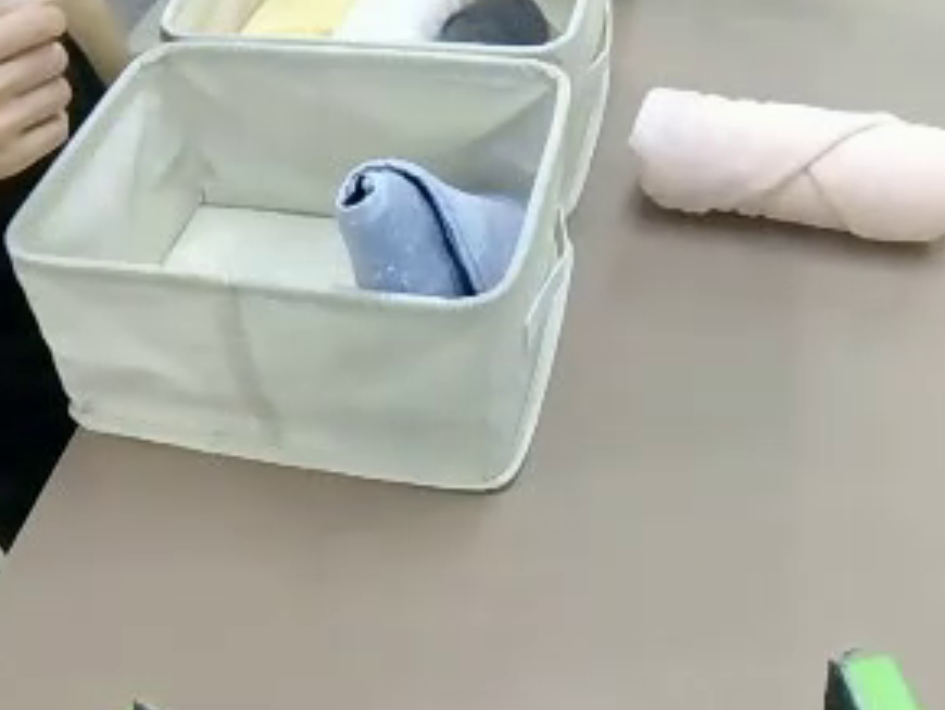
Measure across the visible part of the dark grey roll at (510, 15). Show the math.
True size: about 6.7 cm
Edges: (459, 12), (546, 18)
Size in the image = sqrt((546 - 459)^2 + (18 - 12)^2) = 87 px
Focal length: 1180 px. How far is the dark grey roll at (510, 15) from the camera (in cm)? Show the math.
Depth = focal length * true size / size in the image = 1180 * 6.7 / 87 = 90.9 cm
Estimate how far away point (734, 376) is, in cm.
68.3
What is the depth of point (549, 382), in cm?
69.5
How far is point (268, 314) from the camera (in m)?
0.582
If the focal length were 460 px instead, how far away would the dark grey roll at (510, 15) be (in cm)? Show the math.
Depth = focal length * true size / size in the image = 460 * 6.7 / 87 = 35.4 cm
